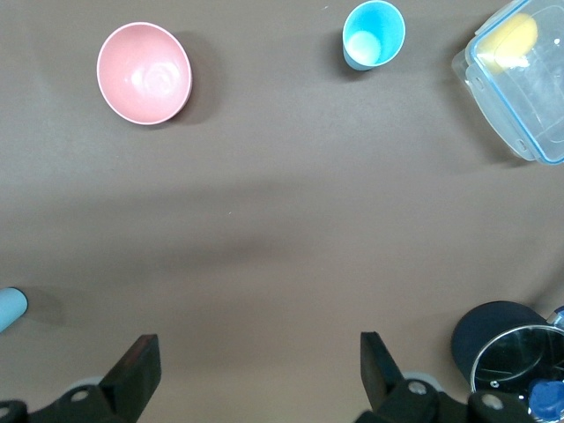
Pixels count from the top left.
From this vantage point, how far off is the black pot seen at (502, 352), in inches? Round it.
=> Approximately 21 inches.
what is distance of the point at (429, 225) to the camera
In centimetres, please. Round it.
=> 54 centimetres.
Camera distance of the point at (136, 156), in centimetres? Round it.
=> I'd estimate 54 centimetres.
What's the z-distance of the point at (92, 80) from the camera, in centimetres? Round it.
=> 52 centimetres, roughly.
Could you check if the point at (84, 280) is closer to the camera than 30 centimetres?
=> No
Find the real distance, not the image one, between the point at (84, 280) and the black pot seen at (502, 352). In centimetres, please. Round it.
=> I'd say 71 centimetres.
